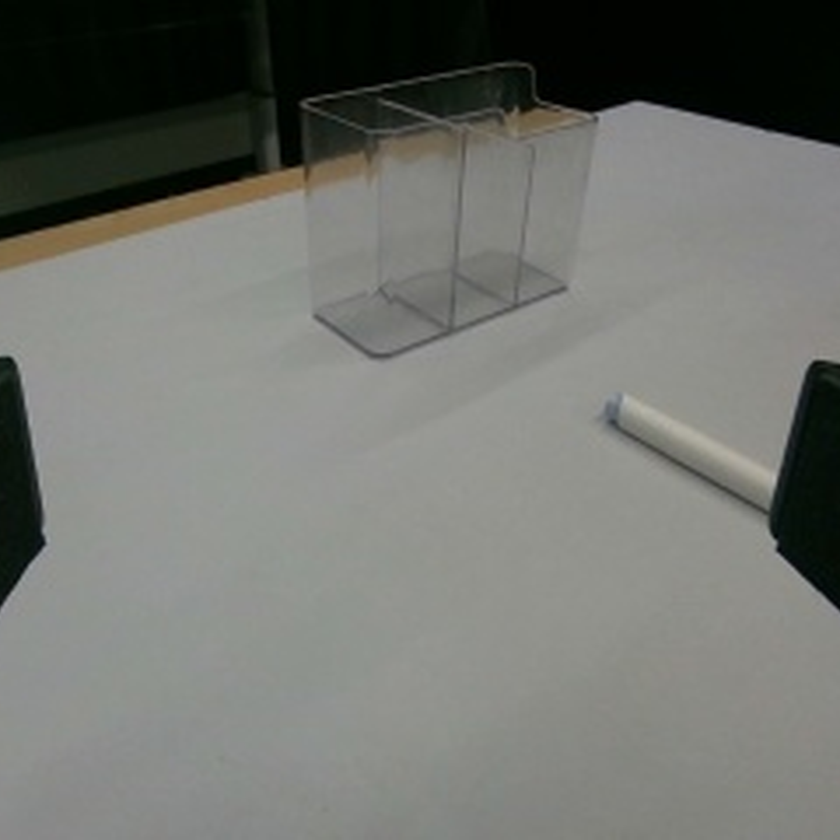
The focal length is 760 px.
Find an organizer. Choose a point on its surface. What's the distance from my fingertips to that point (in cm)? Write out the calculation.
Where the fingertips would meet: pixel (418, 463), depth ≈ 11.2 cm
Organizer: pixel (449, 208), depth ≈ 32.9 cm
Ahead = object depth - fingertip depth = 32.9 - 11.2 = 21.7 cm
Right of the fingertips ≈ 3.4 cm
Down from the fingertips ≈ -9.8 cm
Straight-line distance = √(ahead² + right² + down²) = √(21.7² + 3.4² + (-9.8)²) = 24.1 cm
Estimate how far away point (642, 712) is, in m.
0.20
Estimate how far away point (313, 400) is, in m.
0.32
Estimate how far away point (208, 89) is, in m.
1.91
